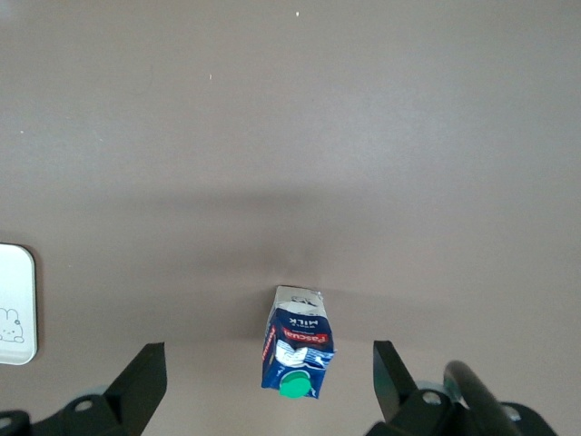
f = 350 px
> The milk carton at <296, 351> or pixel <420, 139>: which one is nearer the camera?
When the milk carton at <296, 351> and pixel <420, 139> are compared by distance to the camera, the closer is the milk carton at <296, 351>.
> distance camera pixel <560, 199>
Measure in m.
Measured from the camera, pixel <560, 199> is 0.514 metres away.
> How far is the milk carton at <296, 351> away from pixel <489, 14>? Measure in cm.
Pixel <489, 14> lies at a distance from the milk carton at <296, 351> of about 51.5 centimetres.
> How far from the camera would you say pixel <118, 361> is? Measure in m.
Seen from the camera, pixel <118, 361> lies at a depth of 0.616 metres.
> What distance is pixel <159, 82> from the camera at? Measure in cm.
Measured from the camera, pixel <159, 82> is 53.5 centimetres away.
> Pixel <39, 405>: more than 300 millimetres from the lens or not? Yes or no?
Yes.
